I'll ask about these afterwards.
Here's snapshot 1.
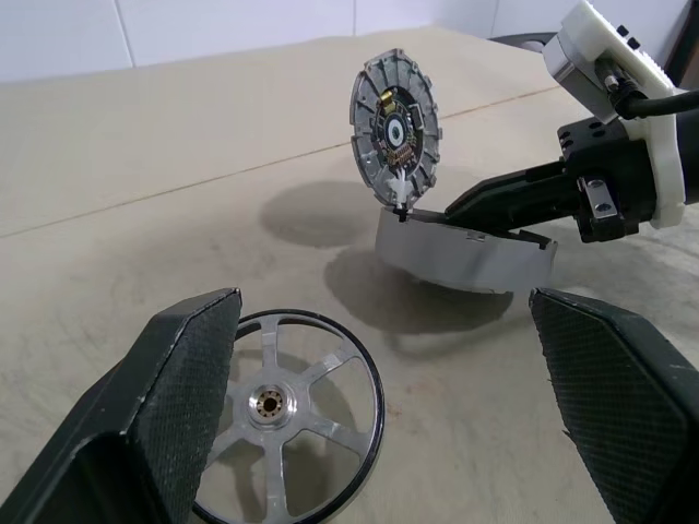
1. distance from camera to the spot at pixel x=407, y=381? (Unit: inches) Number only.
8
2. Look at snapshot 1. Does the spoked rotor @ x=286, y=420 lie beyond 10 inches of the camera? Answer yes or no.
No
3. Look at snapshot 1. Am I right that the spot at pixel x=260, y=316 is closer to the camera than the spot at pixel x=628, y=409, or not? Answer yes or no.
No
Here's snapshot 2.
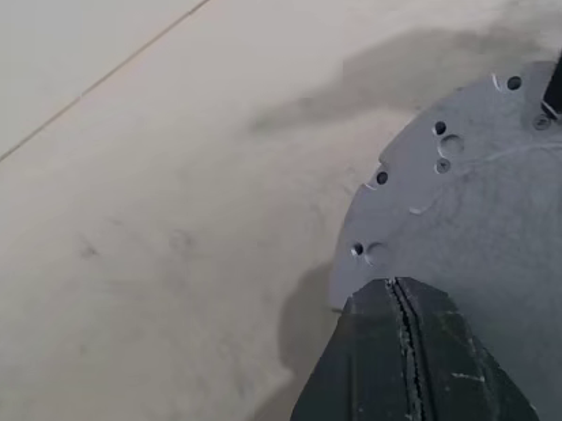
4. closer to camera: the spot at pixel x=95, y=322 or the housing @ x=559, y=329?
housing @ x=559, y=329
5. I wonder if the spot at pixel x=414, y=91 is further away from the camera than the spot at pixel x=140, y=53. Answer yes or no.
No
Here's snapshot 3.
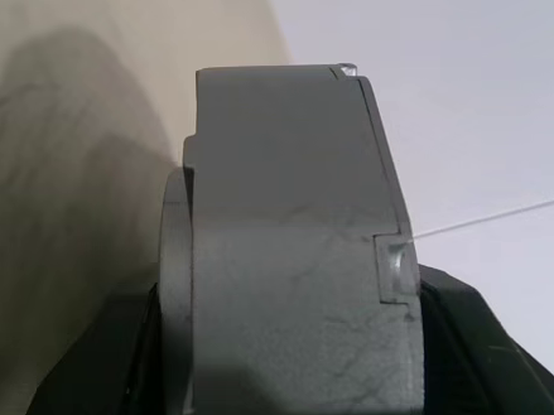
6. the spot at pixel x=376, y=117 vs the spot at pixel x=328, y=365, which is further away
spot at pixel x=376, y=117
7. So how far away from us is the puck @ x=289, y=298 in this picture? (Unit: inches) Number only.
3
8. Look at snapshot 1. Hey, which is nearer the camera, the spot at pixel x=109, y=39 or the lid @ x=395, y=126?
lid @ x=395, y=126
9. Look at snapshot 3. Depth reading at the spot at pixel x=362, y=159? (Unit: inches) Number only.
3
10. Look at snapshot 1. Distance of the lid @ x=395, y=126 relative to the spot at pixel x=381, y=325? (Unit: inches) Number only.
4
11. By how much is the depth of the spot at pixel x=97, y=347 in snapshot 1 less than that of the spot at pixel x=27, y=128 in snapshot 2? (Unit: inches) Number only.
2
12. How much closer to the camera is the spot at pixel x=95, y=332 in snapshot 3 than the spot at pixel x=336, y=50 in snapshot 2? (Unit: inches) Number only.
6
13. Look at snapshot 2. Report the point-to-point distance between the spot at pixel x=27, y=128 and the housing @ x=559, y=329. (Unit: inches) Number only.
9
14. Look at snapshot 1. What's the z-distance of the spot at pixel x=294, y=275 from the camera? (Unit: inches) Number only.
10
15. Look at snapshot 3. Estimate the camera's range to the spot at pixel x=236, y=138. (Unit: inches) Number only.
3
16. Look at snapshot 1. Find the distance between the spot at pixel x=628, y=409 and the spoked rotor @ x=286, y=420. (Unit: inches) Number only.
5
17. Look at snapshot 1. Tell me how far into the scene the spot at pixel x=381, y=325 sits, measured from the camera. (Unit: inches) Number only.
9
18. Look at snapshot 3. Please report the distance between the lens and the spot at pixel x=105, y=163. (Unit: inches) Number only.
5
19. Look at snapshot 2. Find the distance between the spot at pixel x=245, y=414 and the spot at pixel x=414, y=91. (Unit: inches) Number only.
5
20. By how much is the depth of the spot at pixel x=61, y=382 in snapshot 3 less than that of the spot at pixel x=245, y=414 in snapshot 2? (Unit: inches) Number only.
3
